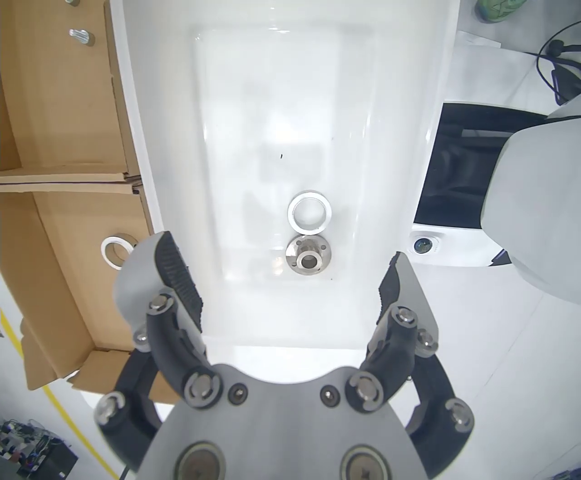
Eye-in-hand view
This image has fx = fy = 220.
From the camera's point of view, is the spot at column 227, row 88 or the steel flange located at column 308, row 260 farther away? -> the steel flange located at column 308, row 260
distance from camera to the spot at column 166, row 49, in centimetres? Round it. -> 20 centimetres
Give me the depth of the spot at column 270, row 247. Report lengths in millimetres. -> 275 millimetres
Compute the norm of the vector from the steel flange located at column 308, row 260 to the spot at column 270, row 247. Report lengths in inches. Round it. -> 2 inches
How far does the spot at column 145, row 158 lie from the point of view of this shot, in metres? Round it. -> 0.15 metres
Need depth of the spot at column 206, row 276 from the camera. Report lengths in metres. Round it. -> 0.30 metres
